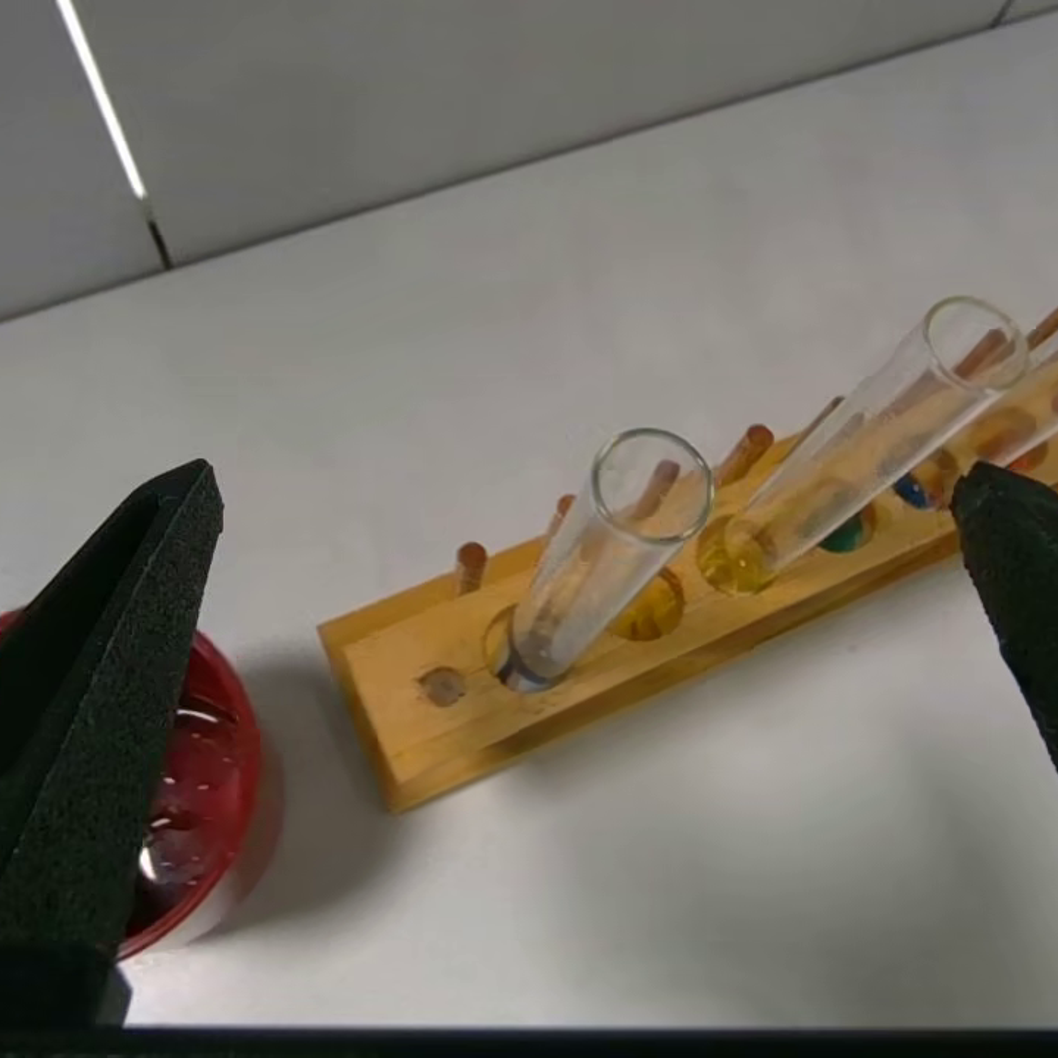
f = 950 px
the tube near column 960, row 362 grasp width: 1.9 centimetres
